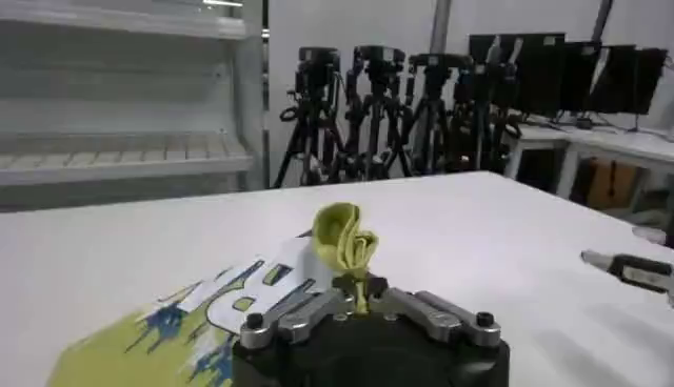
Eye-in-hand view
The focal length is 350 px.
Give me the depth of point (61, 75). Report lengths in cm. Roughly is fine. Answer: Roughly 108 cm from the viewpoint.
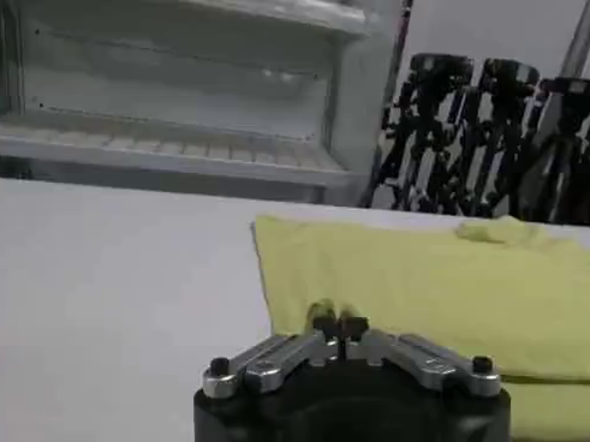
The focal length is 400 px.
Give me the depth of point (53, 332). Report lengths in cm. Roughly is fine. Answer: Roughly 25 cm from the viewpoint.
